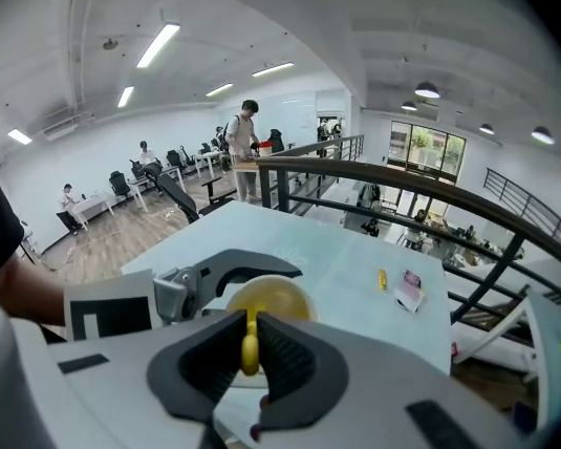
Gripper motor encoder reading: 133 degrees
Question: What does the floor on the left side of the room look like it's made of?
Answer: Wood or wood-look planks.

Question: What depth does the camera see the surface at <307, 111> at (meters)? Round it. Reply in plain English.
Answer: The surface at <307, 111> lies at roughly 4.1 meters from the camera.

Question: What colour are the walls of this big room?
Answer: The walls are white.

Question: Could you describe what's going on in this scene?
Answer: A gripper is holding a small yellow object above a pale table with a bowl and a few small items on it. Behind it is a bright open office with desks, chairs and several people, and a railing overlooks a lower area with large windows.

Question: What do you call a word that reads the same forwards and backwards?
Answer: A word that reads the same in both directions is called a palindrome.

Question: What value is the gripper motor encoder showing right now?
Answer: 133 degrees

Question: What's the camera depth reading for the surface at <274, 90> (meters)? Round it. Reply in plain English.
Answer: The surface at <274, 90> appears at a camera distance of 4.0 meters.

